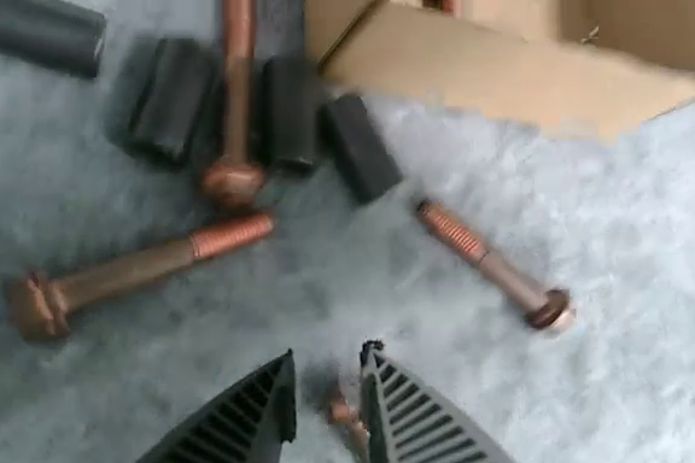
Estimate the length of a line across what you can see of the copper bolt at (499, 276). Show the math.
Real size ≈ 6.9 cm
Edge pixels: (425, 225), (570, 324)
Apparent size = √((570 − 425)² + (324 − 225)²) = 176 px
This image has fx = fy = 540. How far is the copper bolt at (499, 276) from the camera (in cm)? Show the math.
Distance from the camera = focal length × real size / apparent size = 540 × 6.9 / 176 = 21.2 cm
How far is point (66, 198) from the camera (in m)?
0.149
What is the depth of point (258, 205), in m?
0.174
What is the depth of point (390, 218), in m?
0.196
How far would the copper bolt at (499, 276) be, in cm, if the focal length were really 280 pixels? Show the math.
Distance from the camera = focal length × real size / apparent size = 280 × 6.9 / 176 = 11.0 cm
